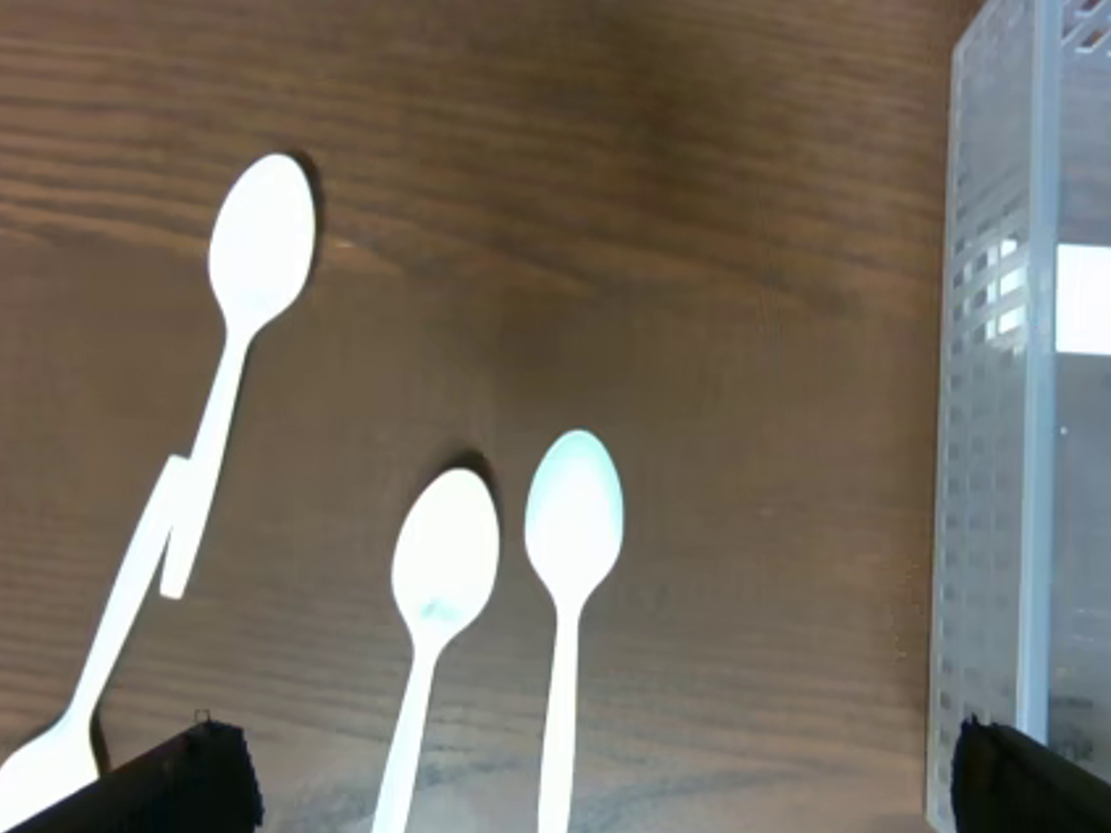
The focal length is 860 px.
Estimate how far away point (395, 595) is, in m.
0.324
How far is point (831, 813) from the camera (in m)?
0.329
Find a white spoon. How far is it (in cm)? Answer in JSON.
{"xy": [263, 222], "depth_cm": 32.0}
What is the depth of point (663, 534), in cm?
33.2
